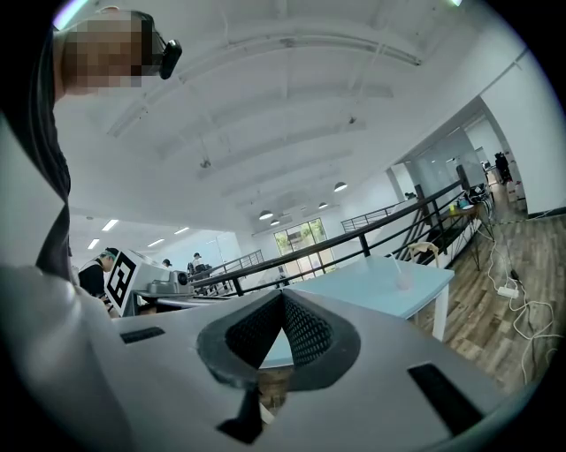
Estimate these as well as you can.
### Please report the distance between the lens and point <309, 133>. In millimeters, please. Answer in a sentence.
In camera coordinates, point <309, 133> has a depth of 3290 millimeters.

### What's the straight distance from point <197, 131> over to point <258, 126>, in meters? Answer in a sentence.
Point <258, 126> lies at a distance from point <197, 131> of about 1.299 meters.

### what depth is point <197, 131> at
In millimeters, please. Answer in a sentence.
The z-distance from the camera to point <197, 131> is 2050 millimeters.

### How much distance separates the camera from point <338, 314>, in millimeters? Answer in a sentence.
From the lens, point <338, 314> is about 66 millimeters away.

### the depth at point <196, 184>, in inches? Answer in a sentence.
Measured from the camera, point <196, 184> is 137.4 inches away.

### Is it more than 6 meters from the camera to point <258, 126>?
no

